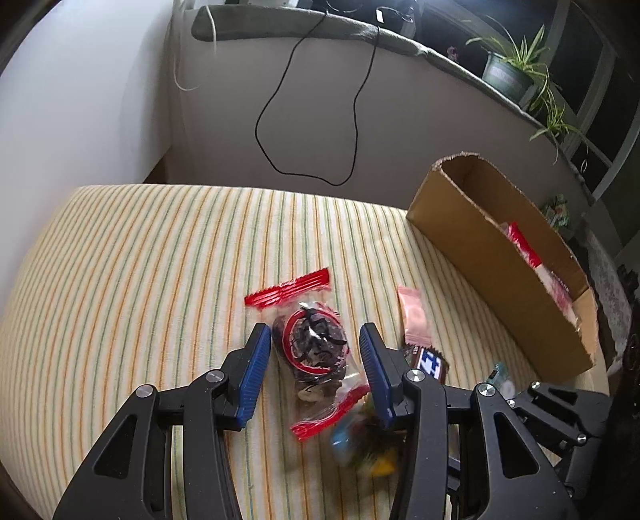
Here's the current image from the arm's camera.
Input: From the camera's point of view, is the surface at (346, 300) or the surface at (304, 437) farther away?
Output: the surface at (346, 300)
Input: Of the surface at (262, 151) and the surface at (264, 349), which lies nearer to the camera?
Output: the surface at (264, 349)
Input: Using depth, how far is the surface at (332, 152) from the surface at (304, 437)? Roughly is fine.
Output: about 51 centimetres
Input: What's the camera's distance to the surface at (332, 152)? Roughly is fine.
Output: about 48 centimetres
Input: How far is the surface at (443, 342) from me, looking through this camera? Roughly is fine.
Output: about 15 centimetres
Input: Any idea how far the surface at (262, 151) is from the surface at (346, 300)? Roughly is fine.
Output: about 42 centimetres
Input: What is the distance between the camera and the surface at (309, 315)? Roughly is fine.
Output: about 11 centimetres
